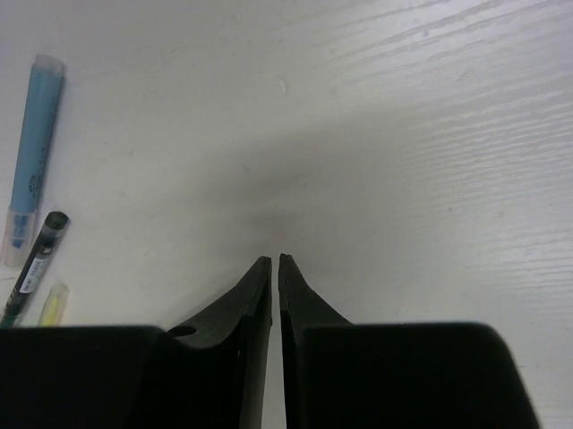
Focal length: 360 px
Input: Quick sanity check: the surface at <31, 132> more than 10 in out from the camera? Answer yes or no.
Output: no
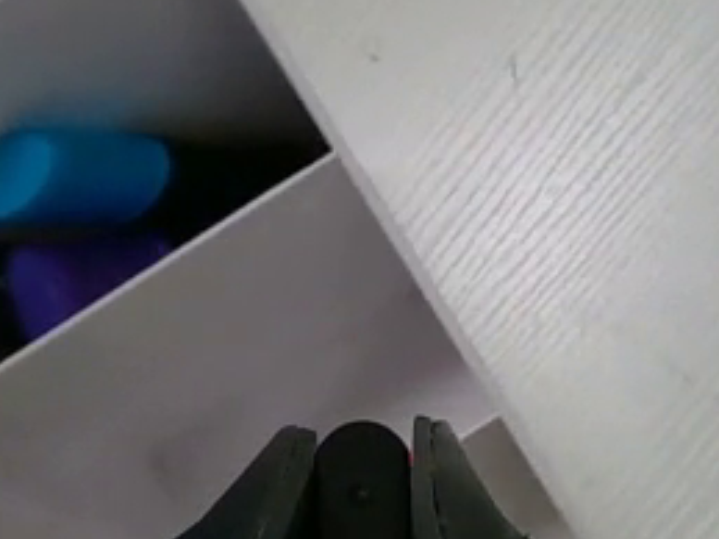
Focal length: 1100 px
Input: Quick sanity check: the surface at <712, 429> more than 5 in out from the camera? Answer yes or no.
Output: yes
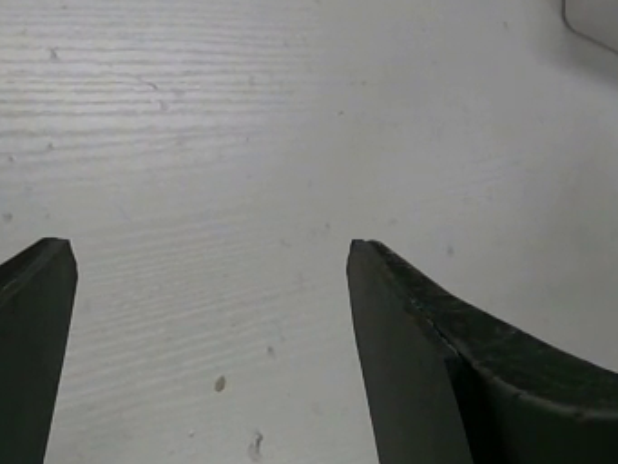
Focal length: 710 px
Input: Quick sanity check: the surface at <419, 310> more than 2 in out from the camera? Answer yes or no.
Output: yes
